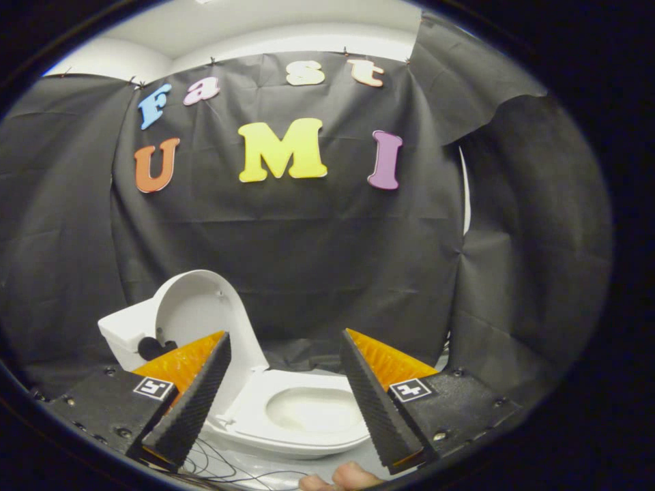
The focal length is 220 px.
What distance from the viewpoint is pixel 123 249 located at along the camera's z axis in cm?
85.9

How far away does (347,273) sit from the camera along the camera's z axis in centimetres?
102.5

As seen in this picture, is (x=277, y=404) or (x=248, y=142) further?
(x=248, y=142)

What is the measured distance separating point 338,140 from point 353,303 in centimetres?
88.7

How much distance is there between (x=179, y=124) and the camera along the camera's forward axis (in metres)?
0.80

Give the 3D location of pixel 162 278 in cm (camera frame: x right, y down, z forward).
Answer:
(-90.5, 21.3, 95.2)

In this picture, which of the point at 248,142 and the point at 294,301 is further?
the point at 294,301

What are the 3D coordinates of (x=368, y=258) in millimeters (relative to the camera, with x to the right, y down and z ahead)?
(190, 66, 1010)

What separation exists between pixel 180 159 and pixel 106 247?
2.411 ft

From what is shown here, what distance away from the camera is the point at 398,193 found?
92.2 cm

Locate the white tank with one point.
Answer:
(124,333)

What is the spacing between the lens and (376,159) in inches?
35.13

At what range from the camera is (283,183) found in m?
0.90

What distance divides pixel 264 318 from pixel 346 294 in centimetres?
45.3

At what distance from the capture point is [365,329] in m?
1.06

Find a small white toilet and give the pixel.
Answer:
(291, 412)

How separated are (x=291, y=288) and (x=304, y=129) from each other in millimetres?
858

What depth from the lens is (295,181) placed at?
2.959ft

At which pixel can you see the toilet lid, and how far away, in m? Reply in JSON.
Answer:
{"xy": [202, 317], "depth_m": 0.431}
